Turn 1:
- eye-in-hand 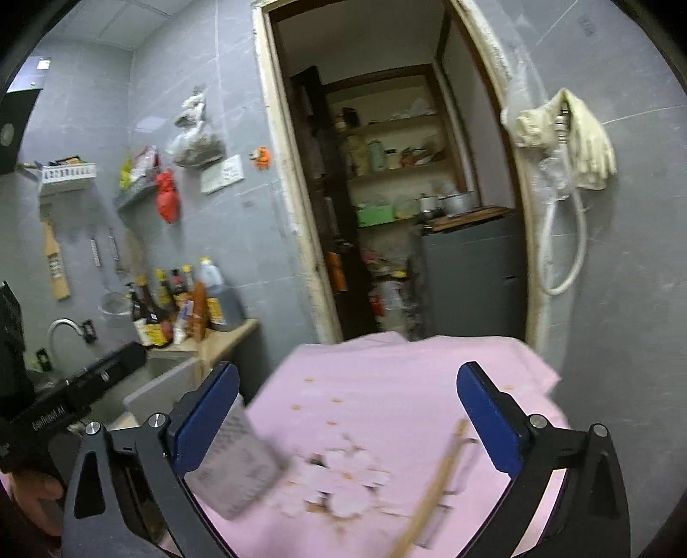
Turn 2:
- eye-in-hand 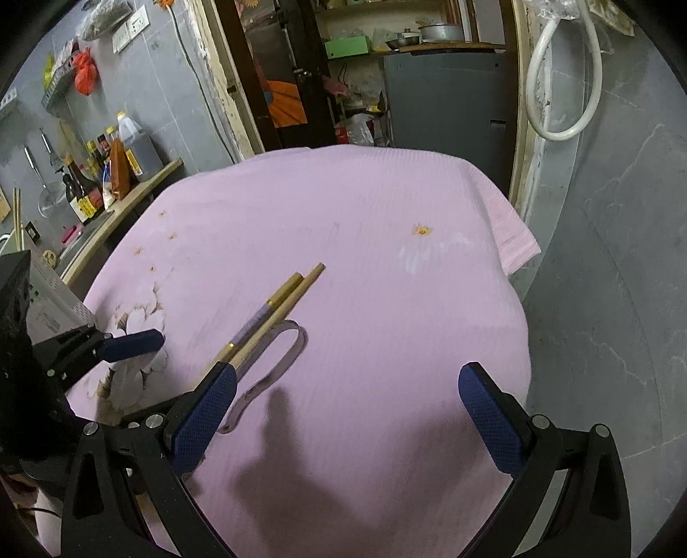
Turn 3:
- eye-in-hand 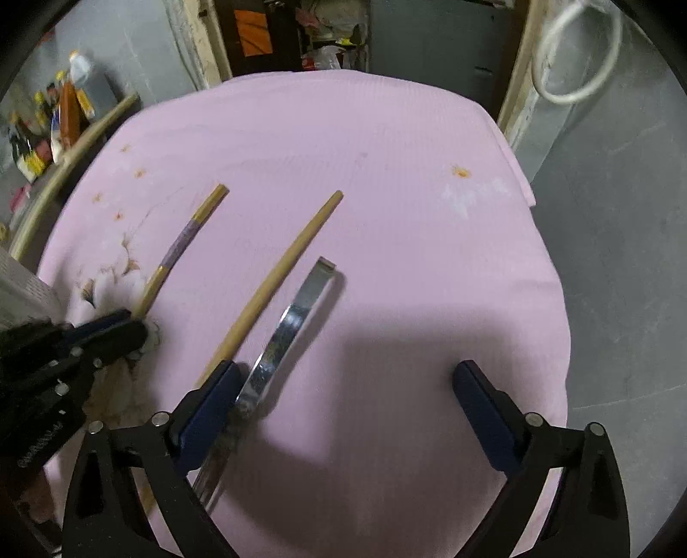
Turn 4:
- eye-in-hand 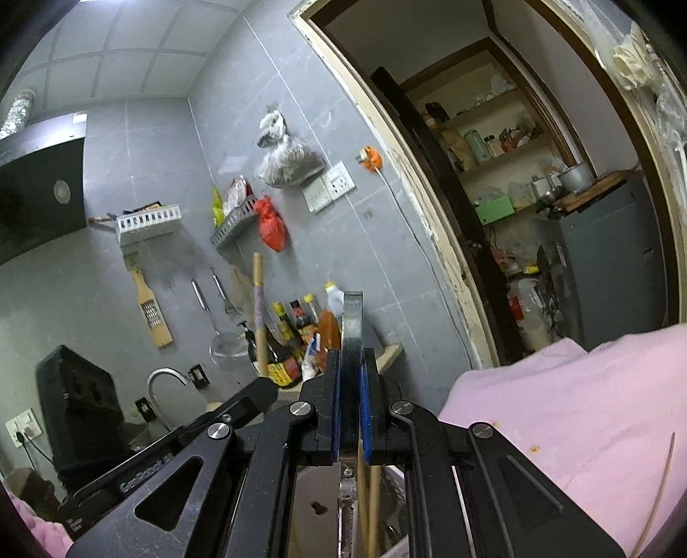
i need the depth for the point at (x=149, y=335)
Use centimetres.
around 70.1 cm
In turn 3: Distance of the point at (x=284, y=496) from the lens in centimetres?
around 8.7 cm
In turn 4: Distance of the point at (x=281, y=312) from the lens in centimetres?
around 96.2 cm
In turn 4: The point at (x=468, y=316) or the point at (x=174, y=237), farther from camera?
the point at (x=174, y=237)
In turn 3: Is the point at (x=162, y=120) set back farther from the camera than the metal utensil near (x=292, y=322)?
yes
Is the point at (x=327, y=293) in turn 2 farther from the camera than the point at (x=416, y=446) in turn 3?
yes
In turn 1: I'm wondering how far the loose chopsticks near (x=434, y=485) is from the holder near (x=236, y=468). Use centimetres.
around 21.6 cm
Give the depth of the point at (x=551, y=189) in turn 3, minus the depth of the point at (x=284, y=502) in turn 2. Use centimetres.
39.8 cm
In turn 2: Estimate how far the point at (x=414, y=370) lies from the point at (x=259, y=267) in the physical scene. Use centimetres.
around 13.5 cm
